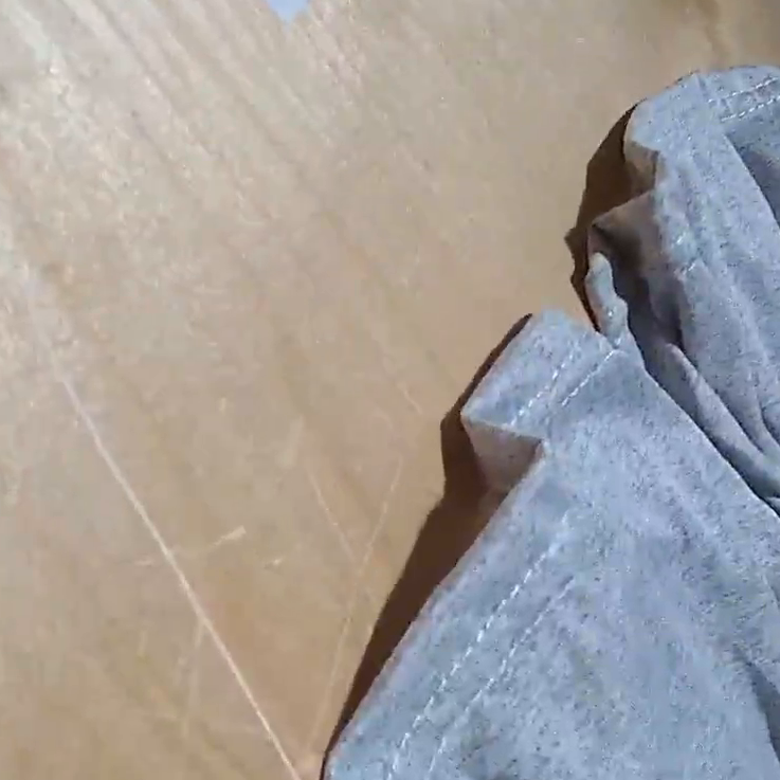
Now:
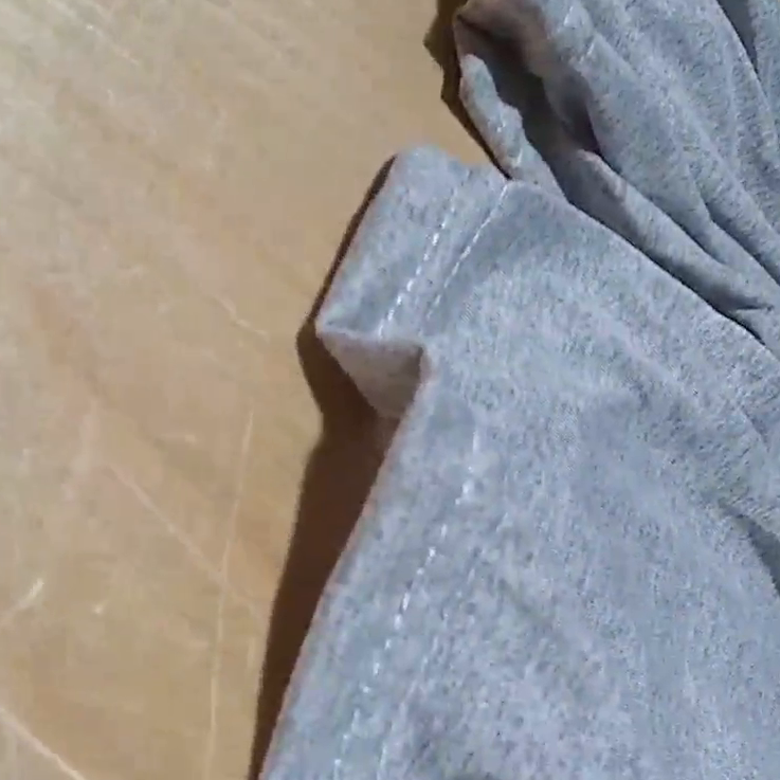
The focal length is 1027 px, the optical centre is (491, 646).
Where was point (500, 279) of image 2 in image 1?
[592, 422]
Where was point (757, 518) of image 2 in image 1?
[762, 666]
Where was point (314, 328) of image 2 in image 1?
[458, 414]
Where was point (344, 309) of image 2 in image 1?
[484, 405]
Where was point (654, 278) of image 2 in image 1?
[709, 454]
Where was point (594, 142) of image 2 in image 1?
[680, 338]
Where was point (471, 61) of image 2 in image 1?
[598, 258]
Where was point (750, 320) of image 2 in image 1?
out of view
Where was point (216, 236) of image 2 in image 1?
[401, 333]
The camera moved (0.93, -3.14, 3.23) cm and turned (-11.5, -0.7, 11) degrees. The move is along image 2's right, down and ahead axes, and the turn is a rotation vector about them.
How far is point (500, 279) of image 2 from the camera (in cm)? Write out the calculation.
In image 1: (592, 422)
Lens distortion: small
Corrected for the turn = (592, 422) rotated by (11.5, 0.7, -11) degrees = (544, 176)
Shift in y = 176 − 279 = -103 px
Pixels from centre = 176 − 646 = -470 px
Depth = (focal length × move down − pixels from centre × move ahead) ÷ shift = (1027 × (-3.14) − (-470) × 3.23) ÷ (-103) = (-3224.78 − (-1518.1)) ÷ (-103) = -1706.68 ÷ (-103) = 16.6 cm
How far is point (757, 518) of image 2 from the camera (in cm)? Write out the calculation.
In image 1: (762, 666)
Lens distortion: small
Corrected for the turn = (762, 666) rotated by (11.5, 0.7, -11) degrees = (760, 404)
Shift in y = 404 − 518 = -114 px
Pixels from centre = 404 − 646 = -242 px
Depth = (focal length × move down − pixels from centre × move ahead) ÷ shift = (1027 × (-3.14) − (-242) × 3.23) ÷ (-114) = (-3224.78 − (-781.66)) ÷ (-114) = -2443.12 ÷ (-114) = 21.4 cm
